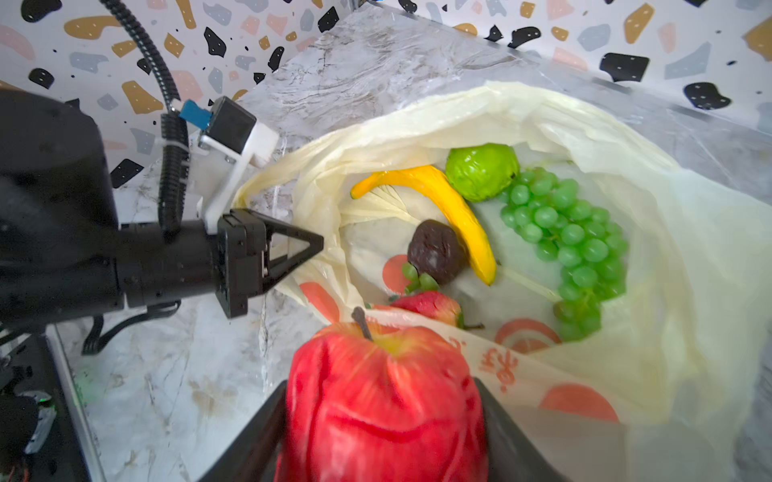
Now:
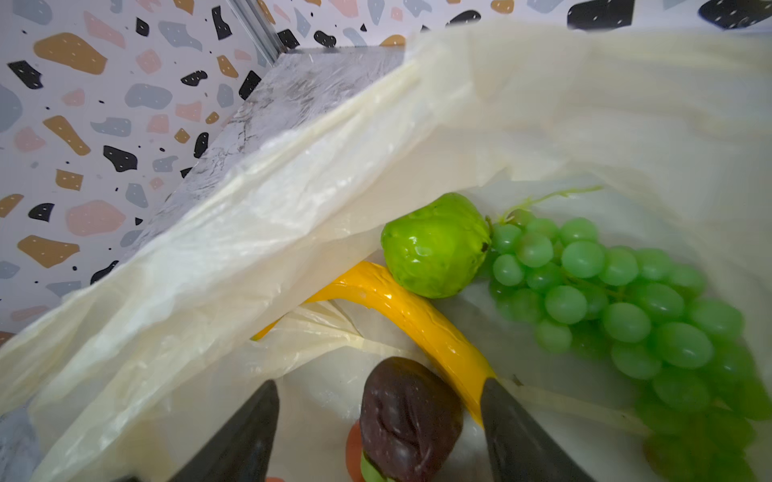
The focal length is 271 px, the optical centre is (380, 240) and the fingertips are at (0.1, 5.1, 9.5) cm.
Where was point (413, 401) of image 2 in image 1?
[447, 236]
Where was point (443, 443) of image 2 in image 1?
[456, 267]
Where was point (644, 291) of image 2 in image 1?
[588, 224]
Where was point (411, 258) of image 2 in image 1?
[469, 164]
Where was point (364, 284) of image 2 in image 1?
[424, 179]
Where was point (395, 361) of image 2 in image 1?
[439, 219]
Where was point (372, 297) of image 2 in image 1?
[428, 187]
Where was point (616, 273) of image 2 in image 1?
[578, 211]
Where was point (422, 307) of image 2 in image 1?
[461, 199]
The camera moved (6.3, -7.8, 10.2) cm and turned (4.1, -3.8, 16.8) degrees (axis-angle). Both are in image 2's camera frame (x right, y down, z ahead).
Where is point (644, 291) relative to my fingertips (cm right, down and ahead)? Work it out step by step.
Match in image 1: (588, 224)
Lens distortion: small
With the camera's turn undone = (588, 224) rotated by (-4.1, 3.8, -16.8) degrees = (604, 178)
Parallax in y = 178 - 291 = -113 px
Pixels from centre = 178 - 240 = -62 px
Depth = (focal length · move down - pixels from centre · move ahead) / parallax = (271 · (-7.8) - (-62) · 10.2) / (-113) = (-2113.8 - (-632.4)) / (-113) = -1481.4 / (-113) = 13.1 cm
Right of the camera ≈ 12.8 cm
Down from the camera ≈ 2.3 cm
Offset = (right, down, depth) - fingertips = (12.8, 2.3, 13.1) - (0.1, 5.1, 9.5) = (12.7, -2.8, 3.6) cm
Between the fingers? no
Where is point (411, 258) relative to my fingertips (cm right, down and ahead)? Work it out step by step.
Match in image 1: (469, 164)
Lens distortion: small, but non-square pixels can throw off triangulation
Depth ≈ 16.7 cm
Right of the camera = (x - centre x) · depth / focal length = (411 - 380) · 16.7 / 271 = 1.9 cm
Down from the camera = (y - centre y) · depth / focal length = (258 - 240) · 16.7 / 271 = 1.1 cm
Offset = (right, down, depth) - fingertips = (1.9, 1.1, 16.7) - (0.1, 5.1, 9.5) = (1.8, -4.0, 7.2) cm
Between the fingers? no
